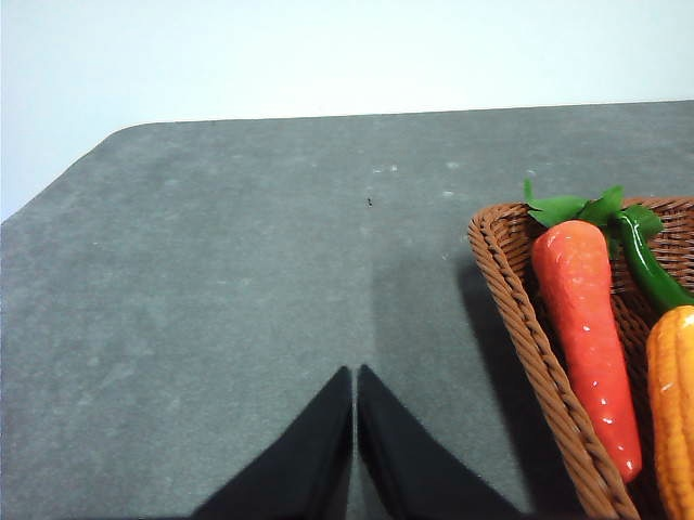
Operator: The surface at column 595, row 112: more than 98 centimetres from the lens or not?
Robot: no
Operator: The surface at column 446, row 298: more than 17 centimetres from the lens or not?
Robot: yes
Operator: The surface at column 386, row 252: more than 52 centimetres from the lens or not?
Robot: no
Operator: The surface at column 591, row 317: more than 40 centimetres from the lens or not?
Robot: no
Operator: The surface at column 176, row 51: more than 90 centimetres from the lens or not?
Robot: no
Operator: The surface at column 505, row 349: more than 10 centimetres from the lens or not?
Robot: yes
